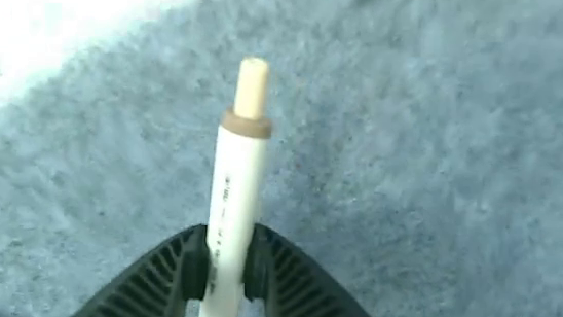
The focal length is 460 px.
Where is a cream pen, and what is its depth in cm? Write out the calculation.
Pixel: (234, 172)
Edge pixels: (209, 225), (251, 232)
Apparent size = √((251 - 209)² + (232 - 225)²) = 43 px
Actual size ≈ 1.1 cm
Depth = focal length · actual size / apparent size = 460 · 1.1 / 43 = 11.8 cm
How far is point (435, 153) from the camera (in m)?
0.147
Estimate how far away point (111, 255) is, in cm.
16.5
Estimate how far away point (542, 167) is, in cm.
14.8
